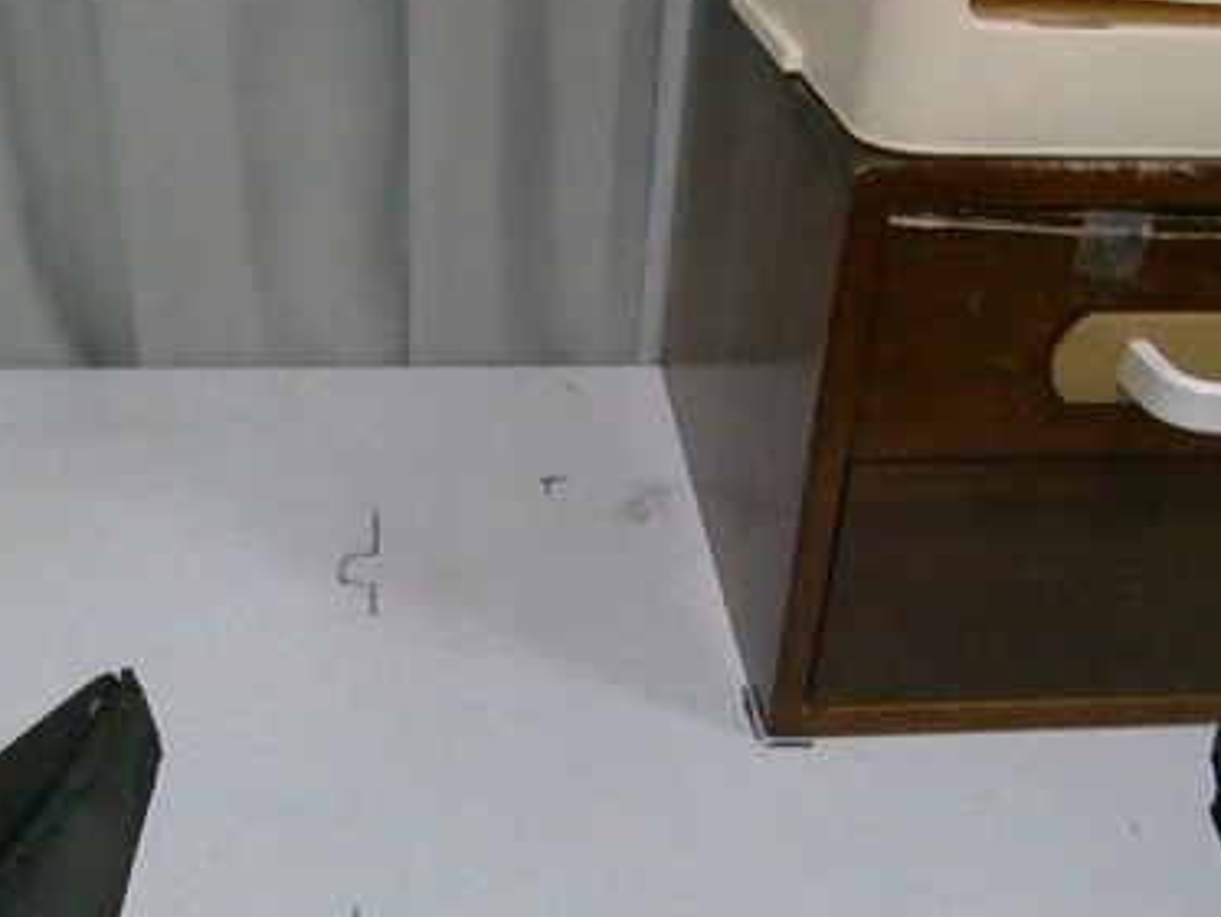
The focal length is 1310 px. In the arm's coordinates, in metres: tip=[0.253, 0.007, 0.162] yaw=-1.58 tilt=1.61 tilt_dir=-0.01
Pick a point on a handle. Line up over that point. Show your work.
Handle: at (1199, 404)
Going straight down, the gripper lands: below the image
Offset right in the image ≈ 0.180 m
Offset up in the image ≈ 0.245 m
Image right, in the arm's axes = (cos(yaw), sin(yaw)) = (cos(-1.58), sin(-1.58)) = (-0.009, -1.000)
Image up, in the arm's axes = (-sin(yaw), cos(yaw)) = (1.000, -0.009)
Move = offset right × image right + offset up × image up = 0.180 × (-0.009, -1.000) + 0.245 × (1.000, -0.009) = (0.243, -0.182) m
New position = tip + move = (0.253, 0.007) + (0.243, -0.182) = (0.496, -0.175) m
Distance to move = √(0.243² + (-0.182)²) = 0.304 m
Lined up before moving (within 0.02 m)? 0.304 ≥ 0.02, so no
